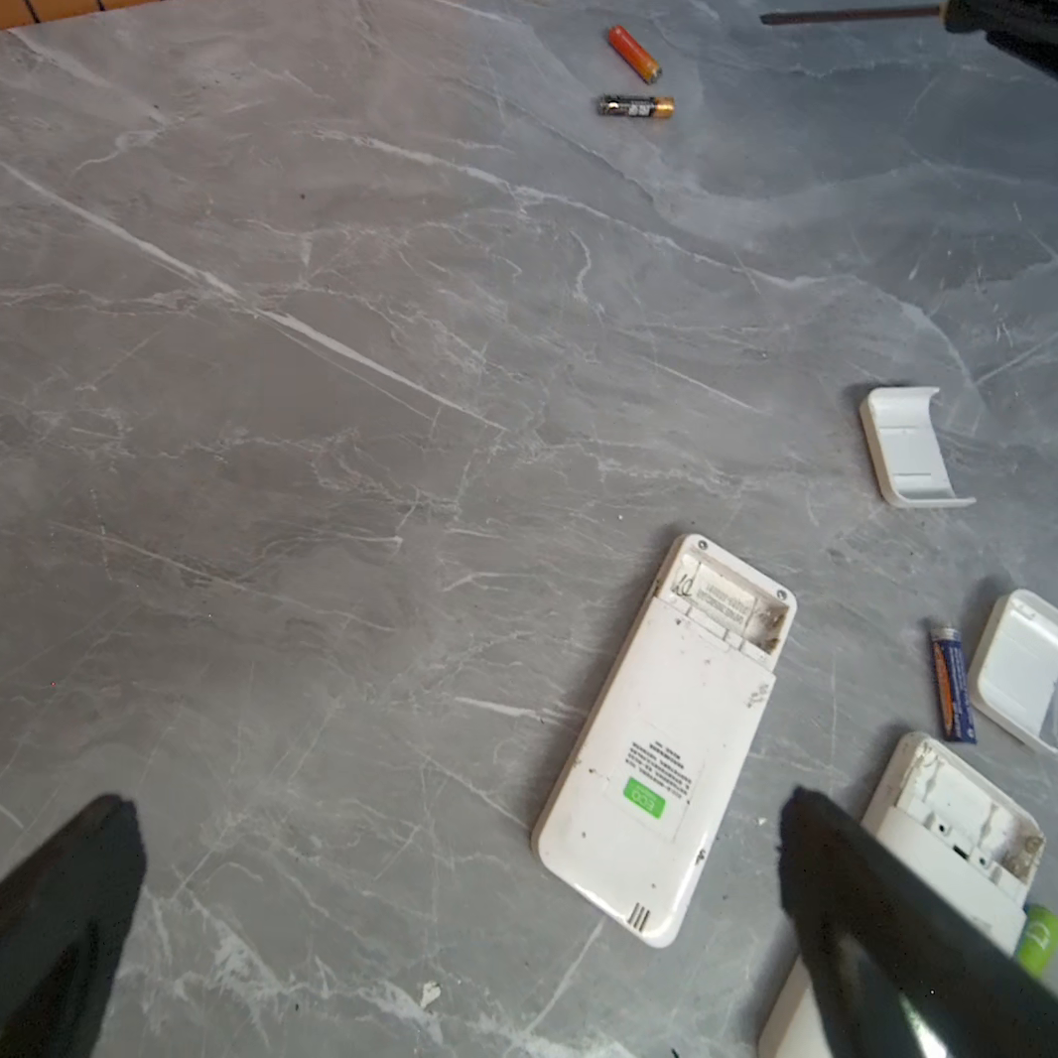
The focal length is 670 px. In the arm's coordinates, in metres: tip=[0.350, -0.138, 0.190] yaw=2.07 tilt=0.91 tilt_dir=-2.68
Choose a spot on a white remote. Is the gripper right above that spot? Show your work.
White remote: at (663, 692)
Spot straight below the gripper: (433, 807)
Offset right in the picture ~ 0.088 m
Offset up in the picture ~ 0.038 m
Picture right, in the arm's axes = (cos(yaw), sin(yaw)) = (cos(2.07), sin(2.07)) = (-0.479, 0.878)
Picture up, in the arm's axes = (-sin(yaw), cos(yaw)) = (-0.878, -0.479)
Move = offset right * picture right + offset up * picture up = 0.088 * (-0.479, 0.878) + 0.038 * (-0.878, -0.479) = (-0.076, 0.059) m
New position = tip + move = (0.350, -0.138) + (-0.076, 0.059) = (0.274, -0.079) m
Distance to move = sqrt((-0.076)**2 + 0.059**2) = 0.096 m
Lined up (within 0.02 m)? 0.096 >= 0.02, so no
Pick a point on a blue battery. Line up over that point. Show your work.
Blue battery: at (951, 682)
Spot straight below the gripper: (433, 807)
Offset right in the picture ~ 0.213 m
Offset up in the picture ~ 0.041 m
Picture right, in the arm's axes = (cos(yaw), sin(yaw)) = (cos(2.07), sin(2.07)) = (-0.479, 0.878)
Picture up, in the arm's axes = (-sin(yaw), cos(yaw)) = (-0.878, -0.479)
Move = offset right * picture right + offset up * picture up = 0.213 * (-0.479, 0.878) + 0.041 * (-0.878, -0.479) = (-0.138, 0.167) m
New position = tip + move = (0.350, -0.138) + (-0.138, 0.167) = (0.212, 0.029) m
Distance to move = sqrt((-0.138)**2 + 0.167**2) = 0.217 m
Lined up before moving (within 0.02 m)? 0.217 >= 0.02, so no
